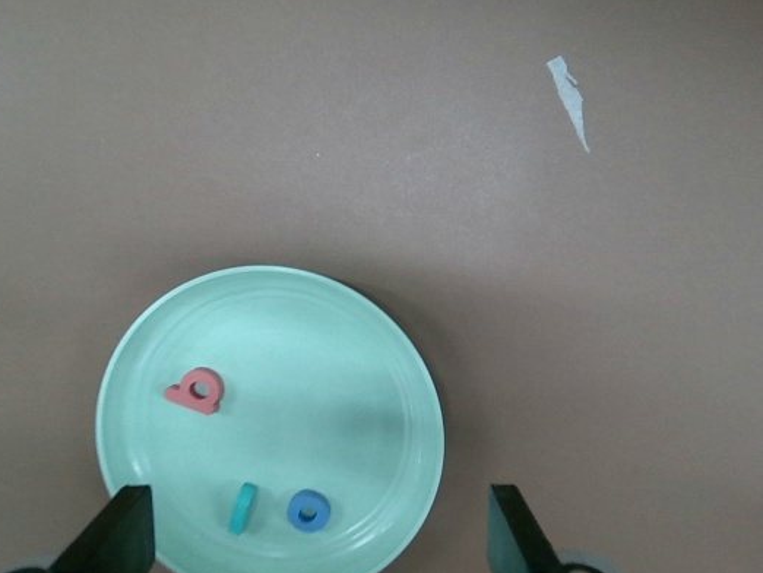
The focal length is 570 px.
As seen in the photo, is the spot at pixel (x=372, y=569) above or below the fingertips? below
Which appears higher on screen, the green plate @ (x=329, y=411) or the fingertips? the green plate @ (x=329, y=411)
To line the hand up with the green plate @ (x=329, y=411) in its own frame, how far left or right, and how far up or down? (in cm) left 0.7, down 2.9
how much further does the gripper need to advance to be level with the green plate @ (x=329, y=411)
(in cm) 17.0
